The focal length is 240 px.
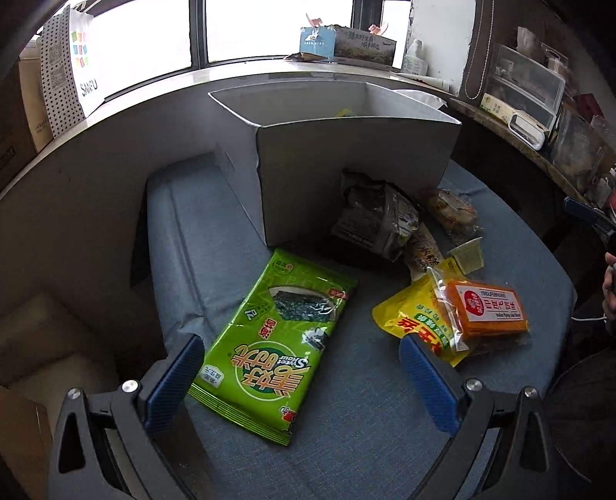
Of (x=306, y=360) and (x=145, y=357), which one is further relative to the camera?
(x=145, y=357)

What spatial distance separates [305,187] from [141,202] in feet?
1.144

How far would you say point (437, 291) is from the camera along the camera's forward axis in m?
0.177

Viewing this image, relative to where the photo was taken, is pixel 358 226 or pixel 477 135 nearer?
pixel 358 226

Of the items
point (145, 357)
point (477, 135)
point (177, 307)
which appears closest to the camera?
point (177, 307)

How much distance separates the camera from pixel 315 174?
0.618 ft

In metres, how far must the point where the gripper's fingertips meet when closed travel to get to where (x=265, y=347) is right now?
0.042

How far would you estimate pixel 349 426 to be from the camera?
136 millimetres

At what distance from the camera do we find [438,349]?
5.60 inches

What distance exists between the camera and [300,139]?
0.155 metres

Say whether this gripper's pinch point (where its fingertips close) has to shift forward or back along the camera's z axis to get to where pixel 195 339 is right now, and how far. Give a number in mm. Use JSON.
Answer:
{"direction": "back", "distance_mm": 30}

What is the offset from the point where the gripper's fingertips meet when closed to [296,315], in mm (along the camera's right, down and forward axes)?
(-5, 2, 43)

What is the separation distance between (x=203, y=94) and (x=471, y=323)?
460mm

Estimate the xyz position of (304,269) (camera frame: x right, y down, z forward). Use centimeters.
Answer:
(0.1, 0.3, 19.9)

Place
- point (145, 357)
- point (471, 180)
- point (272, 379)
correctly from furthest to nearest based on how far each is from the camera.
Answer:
point (145, 357) > point (471, 180) > point (272, 379)

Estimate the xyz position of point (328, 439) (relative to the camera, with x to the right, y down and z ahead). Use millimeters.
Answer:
(17, 118, 130)

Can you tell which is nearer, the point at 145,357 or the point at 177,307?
the point at 177,307

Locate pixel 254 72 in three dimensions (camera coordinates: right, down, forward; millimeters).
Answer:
(-91, -361, 322)

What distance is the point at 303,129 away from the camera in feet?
0.492

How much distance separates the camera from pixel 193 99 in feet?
0.922

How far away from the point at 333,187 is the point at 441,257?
130 millimetres

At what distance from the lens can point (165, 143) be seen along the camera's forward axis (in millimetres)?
309

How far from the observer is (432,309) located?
0.558 feet

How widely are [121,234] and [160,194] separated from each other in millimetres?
182

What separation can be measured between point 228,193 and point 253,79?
228 millimetres

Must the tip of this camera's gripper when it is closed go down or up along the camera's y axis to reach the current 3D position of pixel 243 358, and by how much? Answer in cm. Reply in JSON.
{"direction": "down", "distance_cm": 2.8}

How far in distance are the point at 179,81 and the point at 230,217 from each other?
400 millimetres
